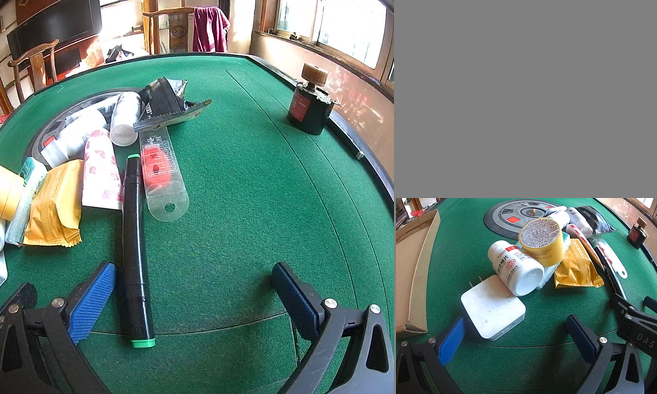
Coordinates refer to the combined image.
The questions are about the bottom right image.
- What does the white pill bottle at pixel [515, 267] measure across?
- Roughly 3.1 cm.
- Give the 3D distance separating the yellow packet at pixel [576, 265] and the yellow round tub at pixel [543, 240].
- Roughly 5.5 cm.
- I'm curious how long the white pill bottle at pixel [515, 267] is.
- Maybe 6.1 cm.
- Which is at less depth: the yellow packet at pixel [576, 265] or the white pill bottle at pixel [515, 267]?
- The white pill bottle, it seems.
